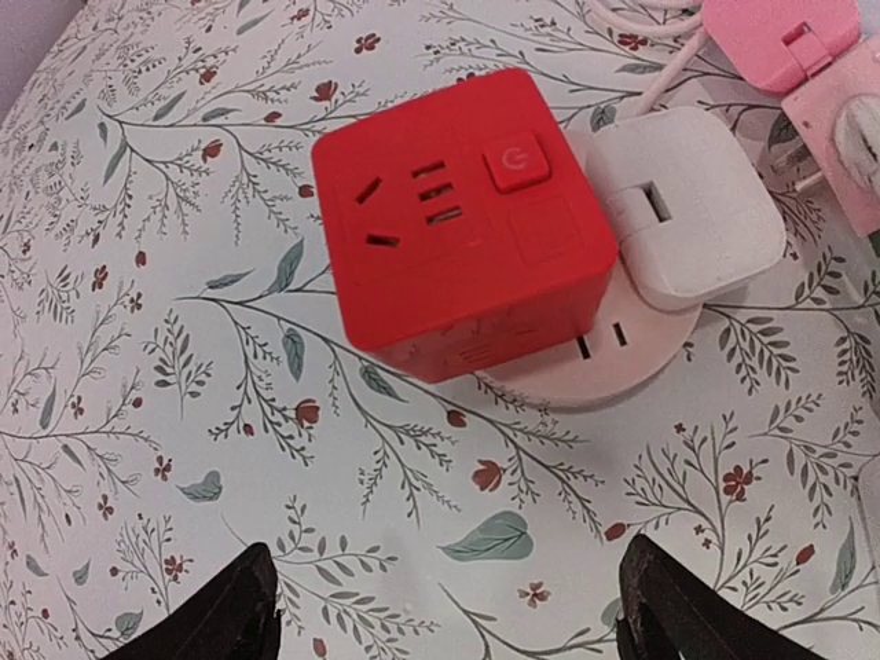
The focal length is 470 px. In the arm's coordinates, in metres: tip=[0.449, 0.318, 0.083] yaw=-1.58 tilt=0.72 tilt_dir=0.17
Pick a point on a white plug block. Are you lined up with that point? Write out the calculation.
White plug block: at (695, 219)
Where the gripper would land if lowered vertically: (479, 523)
Offset right in the picture ≈ 0.077 m
Offset up in the picture ≈ 0.092 m
Picture right, in the arm's axes = (cos(yaw), sin(yaw)) = (cos(-1.58), sin(-1.58)) = (-0.009, -1.000)
Picture up, in the arm's axes = (-sin(yaw), cos(yaw)) = (1.000, -0.009)
Move = offset right * picture right + offset up * picture up = 0.077 * (-0.009, -1.000) + 0.092 * (1.000, -0.009) = (0.091, -0.078) m
Target = tip + move = (0.449, 0.318) + (0.091, -0.078) = (0.540, 0.240) m
Distance to move = sqrt(0.091^2 + (-0.078)^2) = 0.120 m
Lined up (within 0.02 m)? 0.120 >= 0.02, so no
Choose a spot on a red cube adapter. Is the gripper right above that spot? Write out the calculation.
Red cube adapter: at (472, 244)
Where the gripper would land if lowered vertically: (479, 523)
Offset right in the picture ≈ 0.009 m
Offset up in the picture ≈ 0.068 m
Picture right, in the arm's axes = (cos(yaw), sin(yaw)) = (cos(-1.58), sin(-1.58)) = (-0.009, -1.000)
Picture up, in the arm's axes = (-sin(yaw), cos(yaw)) = (1.000, -0.009)
Move = offset right * picture right + offset up * picture up = 0.009 * (-0.009, -1.000) + 0.068 * (1.000, -0.009) = (0.068, -0.010) m
Target = tip + move = (0.449, 0.318) + (0.068, -0.010) = (0.517, 0.308) m
Distance to move = sqrt(0.068^2 + (-0.010)^2) = 0.069 m
Lined up (within 0.02 m)? 0.069 >= 0.02, so no
